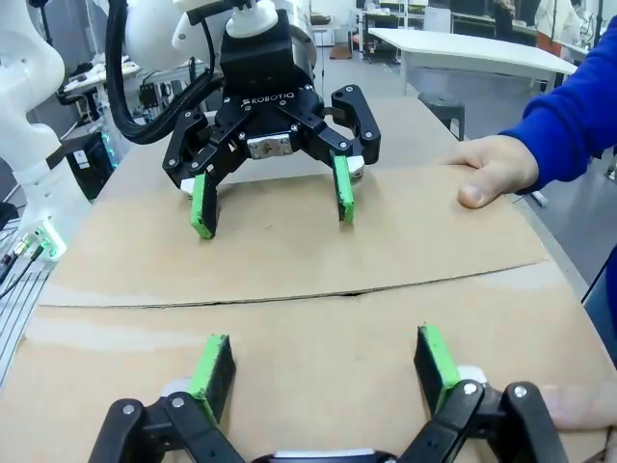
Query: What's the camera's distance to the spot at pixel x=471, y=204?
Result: 22.8 cm.
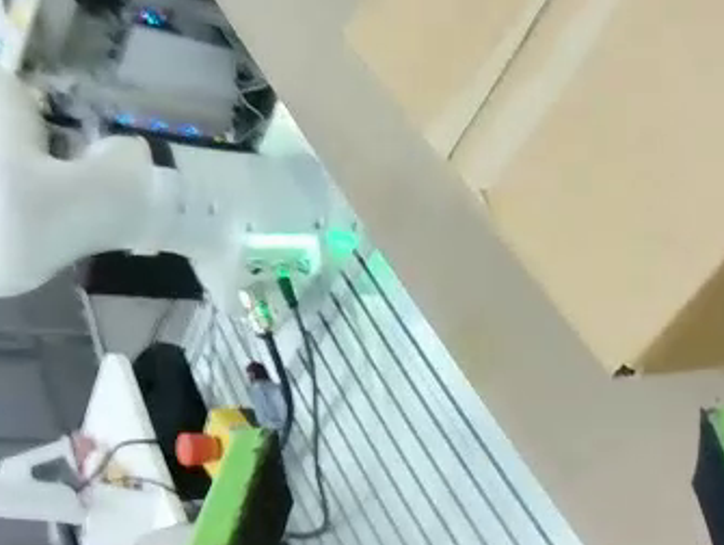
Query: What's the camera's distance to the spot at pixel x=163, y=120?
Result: 232.2 cm.
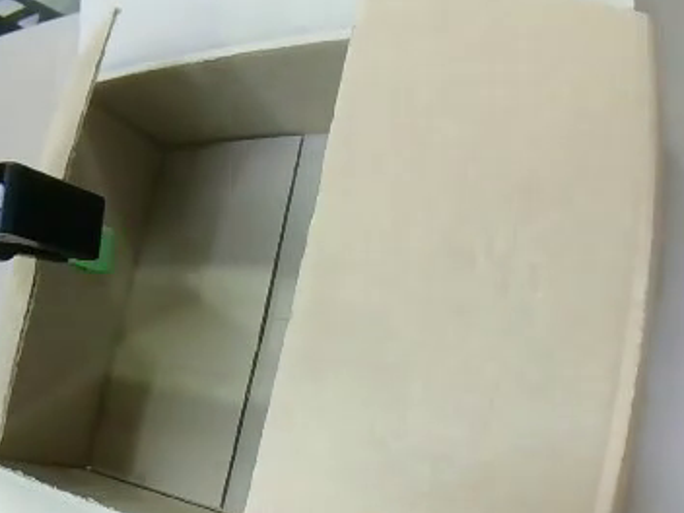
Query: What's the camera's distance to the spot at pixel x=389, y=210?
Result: 25.3 cm.
